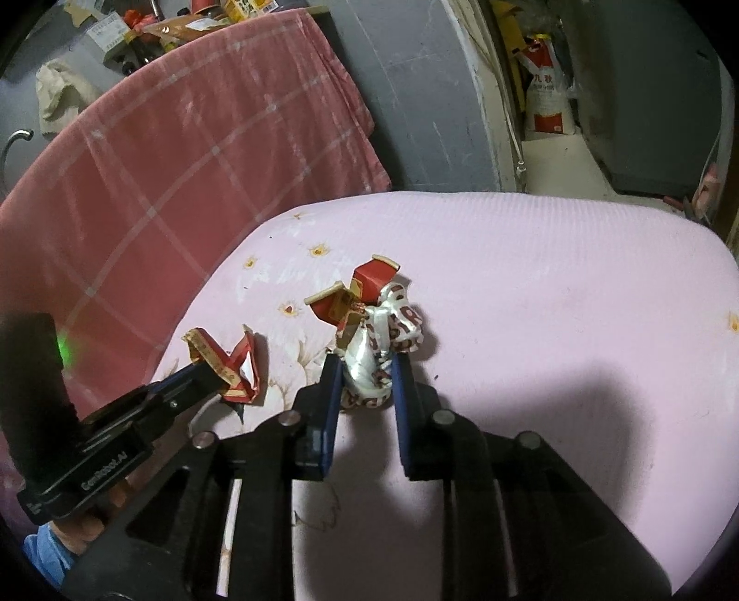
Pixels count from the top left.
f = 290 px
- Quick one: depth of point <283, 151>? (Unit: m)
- Roughly 0.336 metres from the viewpoint.
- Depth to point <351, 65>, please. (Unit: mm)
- Looks like 426 millimetres.
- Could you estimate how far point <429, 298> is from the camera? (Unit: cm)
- 14.7 centimetres from the camera.
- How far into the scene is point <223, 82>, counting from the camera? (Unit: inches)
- It's about 9.2 inches away.
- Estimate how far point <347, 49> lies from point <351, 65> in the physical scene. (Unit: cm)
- Somewhere around 3.8 centimetres.
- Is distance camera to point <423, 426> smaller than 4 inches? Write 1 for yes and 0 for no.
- 1
